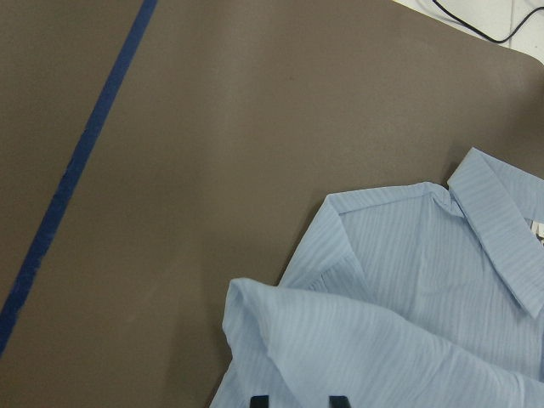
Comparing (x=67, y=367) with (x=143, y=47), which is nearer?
(x=67, y=367)

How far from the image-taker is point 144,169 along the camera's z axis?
0.27 metres

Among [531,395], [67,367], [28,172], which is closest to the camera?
[67,367]

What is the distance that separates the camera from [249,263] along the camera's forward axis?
266 millimetres

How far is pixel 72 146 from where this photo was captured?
25.7cm

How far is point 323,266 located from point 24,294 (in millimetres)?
187

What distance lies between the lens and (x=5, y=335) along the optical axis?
222 millimetres

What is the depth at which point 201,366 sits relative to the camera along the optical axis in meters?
0.24

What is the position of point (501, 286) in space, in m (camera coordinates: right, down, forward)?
(0.180, 0.062, 0.309)

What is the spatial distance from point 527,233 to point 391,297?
0.453 ft

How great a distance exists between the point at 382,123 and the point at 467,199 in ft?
0.30

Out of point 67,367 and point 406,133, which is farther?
point 406,133

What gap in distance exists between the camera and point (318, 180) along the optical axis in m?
0.29

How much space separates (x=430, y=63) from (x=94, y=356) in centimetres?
34.5

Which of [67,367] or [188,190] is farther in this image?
[188,190]

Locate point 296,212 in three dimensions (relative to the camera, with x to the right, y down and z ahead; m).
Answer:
(0.017, 0.004, 0.283)

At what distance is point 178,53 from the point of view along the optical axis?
0.29m

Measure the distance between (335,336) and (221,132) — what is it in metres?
0.16

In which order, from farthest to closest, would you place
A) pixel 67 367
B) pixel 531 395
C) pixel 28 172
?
1. pixel 531 395
2. pixel 28 172
3. pixel 67 367

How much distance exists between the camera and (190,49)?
29.5 centimetres

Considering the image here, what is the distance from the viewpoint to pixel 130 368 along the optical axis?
0.23 m

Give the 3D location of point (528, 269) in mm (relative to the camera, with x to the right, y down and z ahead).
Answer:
(205, 50, 316)

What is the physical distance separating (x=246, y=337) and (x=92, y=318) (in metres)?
0.09
